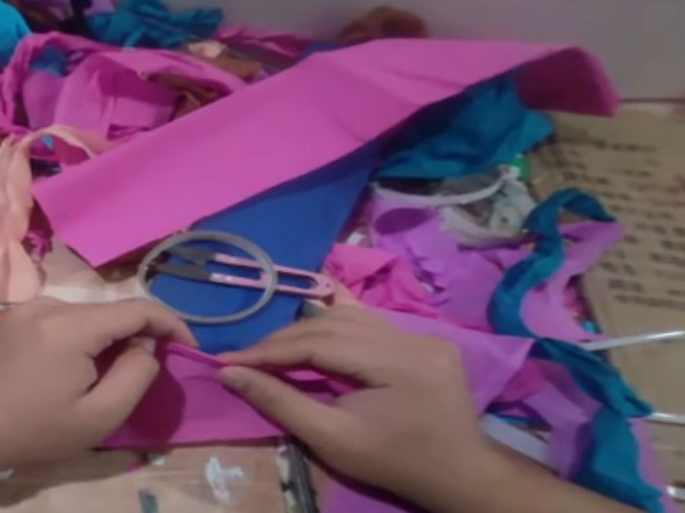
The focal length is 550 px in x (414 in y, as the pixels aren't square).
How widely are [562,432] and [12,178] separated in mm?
369

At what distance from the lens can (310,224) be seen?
0.42 meters

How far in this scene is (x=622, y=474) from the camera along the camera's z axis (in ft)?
1.08

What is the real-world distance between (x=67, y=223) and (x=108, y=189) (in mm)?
40

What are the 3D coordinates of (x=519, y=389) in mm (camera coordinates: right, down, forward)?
(96, 100, 365)

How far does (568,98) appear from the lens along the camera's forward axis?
0.59 metres

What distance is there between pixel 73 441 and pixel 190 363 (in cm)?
8.5

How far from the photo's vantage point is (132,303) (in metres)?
0.24

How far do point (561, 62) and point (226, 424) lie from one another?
16.19 inches

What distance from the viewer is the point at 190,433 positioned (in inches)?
10.65

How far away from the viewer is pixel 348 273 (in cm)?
39.4

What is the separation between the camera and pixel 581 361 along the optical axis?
1.179ft

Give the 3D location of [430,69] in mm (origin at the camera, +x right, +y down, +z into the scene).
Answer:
(42, -149, 468)

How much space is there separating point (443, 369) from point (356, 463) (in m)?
0.07

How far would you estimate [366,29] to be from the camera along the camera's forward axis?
0.51 meters

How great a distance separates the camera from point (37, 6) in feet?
1.32

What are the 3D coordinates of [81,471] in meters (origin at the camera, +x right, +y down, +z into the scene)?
(-0.119, 0.140, 0.241)

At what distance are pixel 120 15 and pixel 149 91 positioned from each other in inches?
2.75
